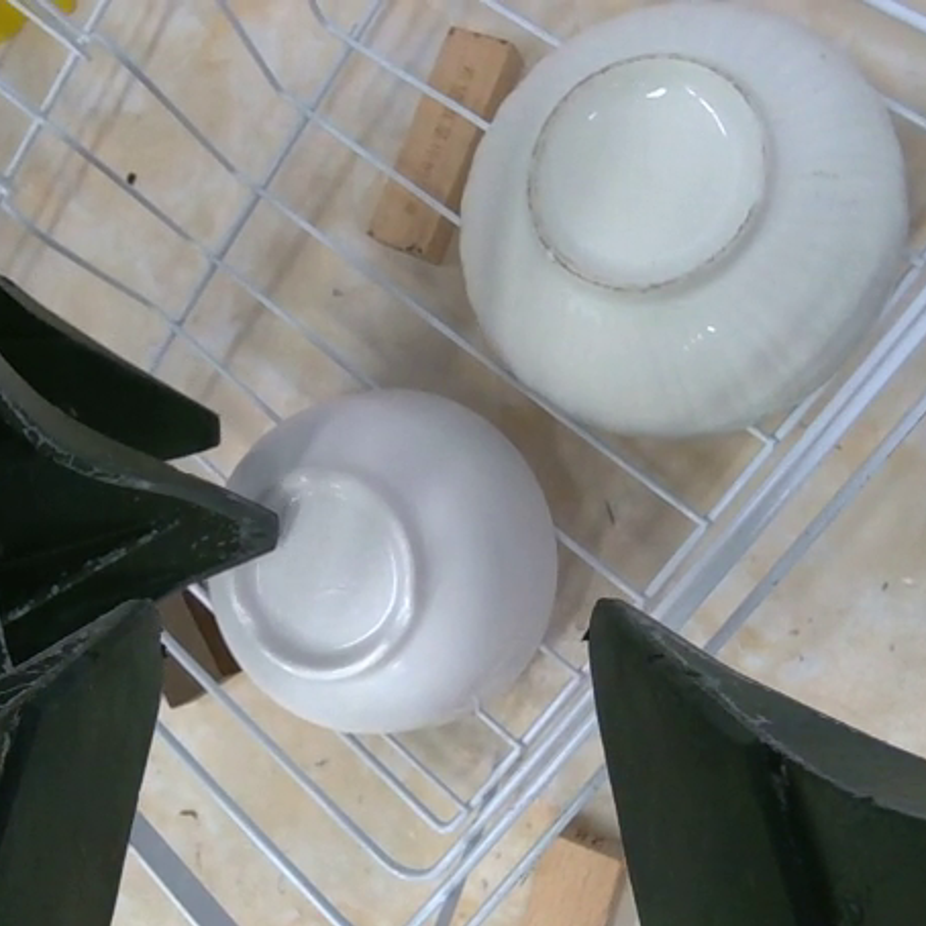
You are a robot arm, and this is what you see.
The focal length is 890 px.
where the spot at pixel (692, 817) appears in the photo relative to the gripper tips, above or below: Below.
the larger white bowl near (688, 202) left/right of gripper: Right.
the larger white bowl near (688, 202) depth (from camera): 19.4 centimeters.
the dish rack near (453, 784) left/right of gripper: Right.
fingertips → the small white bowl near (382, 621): 9.0 centimeters.
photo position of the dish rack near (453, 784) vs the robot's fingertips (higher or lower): Lower.
